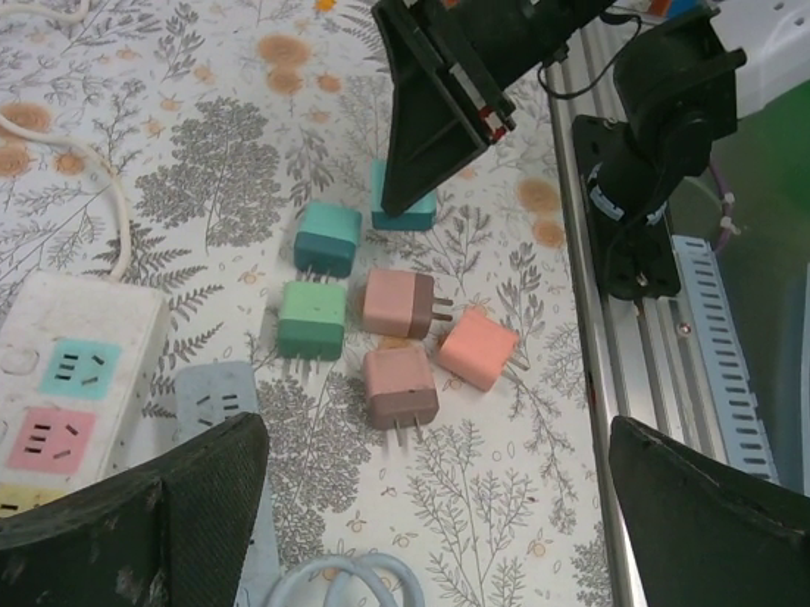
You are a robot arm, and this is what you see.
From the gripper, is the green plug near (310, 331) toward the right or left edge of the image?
left
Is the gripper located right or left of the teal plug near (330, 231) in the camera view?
right
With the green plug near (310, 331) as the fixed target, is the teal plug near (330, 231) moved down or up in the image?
down
